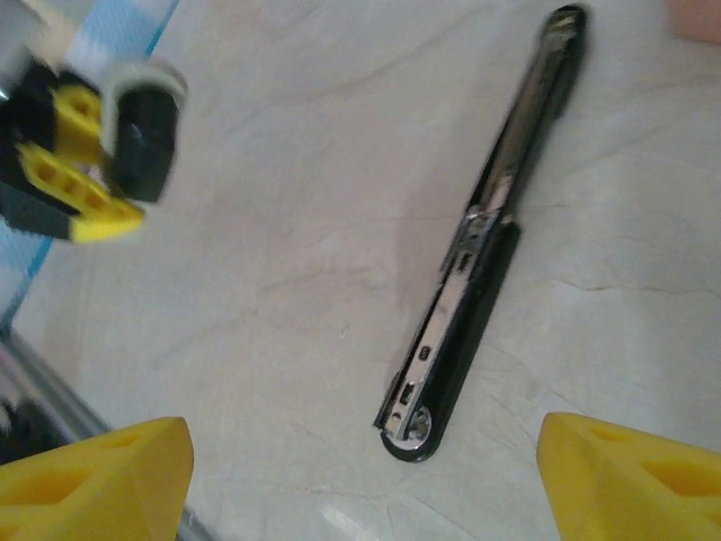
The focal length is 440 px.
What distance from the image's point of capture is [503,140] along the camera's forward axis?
0.263m

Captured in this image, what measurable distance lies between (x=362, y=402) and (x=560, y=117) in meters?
0.218

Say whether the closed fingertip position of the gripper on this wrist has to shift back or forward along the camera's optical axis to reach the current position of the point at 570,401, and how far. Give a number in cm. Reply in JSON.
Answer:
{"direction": "forward", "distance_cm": 12.8}

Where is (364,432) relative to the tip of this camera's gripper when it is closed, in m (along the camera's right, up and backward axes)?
(0.004, -0.064, -0.181)

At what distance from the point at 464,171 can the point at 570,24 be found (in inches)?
4.08

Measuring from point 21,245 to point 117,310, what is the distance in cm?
30.2

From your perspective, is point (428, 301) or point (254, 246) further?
point (254, 246)

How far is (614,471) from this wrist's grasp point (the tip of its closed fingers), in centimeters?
4.6

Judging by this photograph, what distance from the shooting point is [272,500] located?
0.955 ft

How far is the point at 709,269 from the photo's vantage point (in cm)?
20.9

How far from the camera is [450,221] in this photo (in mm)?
293

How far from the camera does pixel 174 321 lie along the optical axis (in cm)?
40.9

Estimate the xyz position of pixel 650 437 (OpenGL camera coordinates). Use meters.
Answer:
(0.051, -0.029, -0.076)

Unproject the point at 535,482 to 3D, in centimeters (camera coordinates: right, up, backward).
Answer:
(8.9, -10.4, -21.7)

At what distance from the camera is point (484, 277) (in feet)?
0.819

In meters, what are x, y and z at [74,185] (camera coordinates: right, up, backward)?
(-0.144, 0.045, -0.225)

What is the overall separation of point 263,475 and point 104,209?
0.198 meters

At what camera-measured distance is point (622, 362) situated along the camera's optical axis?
0.215m

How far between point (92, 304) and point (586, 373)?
1.623ft

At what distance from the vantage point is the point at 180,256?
1.435 ft

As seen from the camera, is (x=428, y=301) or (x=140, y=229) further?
(x=140, y=229)

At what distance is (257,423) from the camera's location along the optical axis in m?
0.319

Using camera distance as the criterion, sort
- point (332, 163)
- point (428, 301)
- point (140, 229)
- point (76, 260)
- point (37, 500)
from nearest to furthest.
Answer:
point (37, 500) → point (428, 301) → point (332, 163) → point (140, 229) → point (76, 260)

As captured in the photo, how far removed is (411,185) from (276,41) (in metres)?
0.280

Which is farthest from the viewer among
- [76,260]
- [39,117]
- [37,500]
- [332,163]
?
[76,260]

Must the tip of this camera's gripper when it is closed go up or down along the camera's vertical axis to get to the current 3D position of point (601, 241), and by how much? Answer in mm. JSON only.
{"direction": "up", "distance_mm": 52}

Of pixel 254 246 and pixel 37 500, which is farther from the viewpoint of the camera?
pixel 254 246
